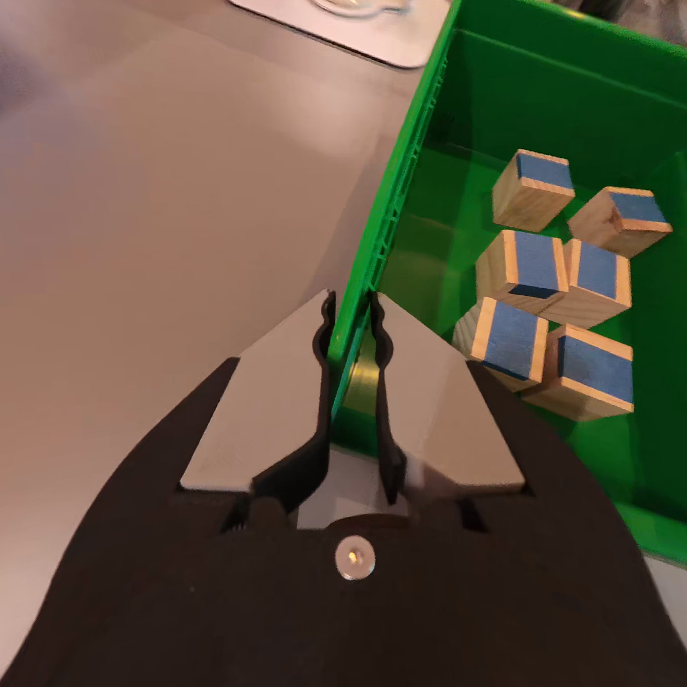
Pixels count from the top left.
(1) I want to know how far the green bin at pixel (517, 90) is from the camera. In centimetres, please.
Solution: 23.8 centimetres
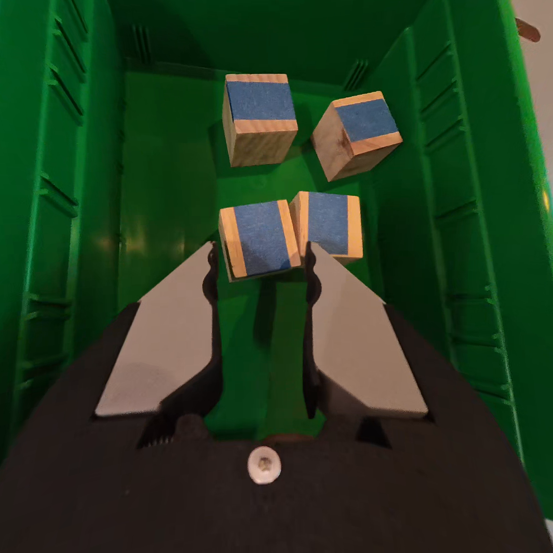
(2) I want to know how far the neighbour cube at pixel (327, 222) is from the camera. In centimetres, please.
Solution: 16.7 centimetres
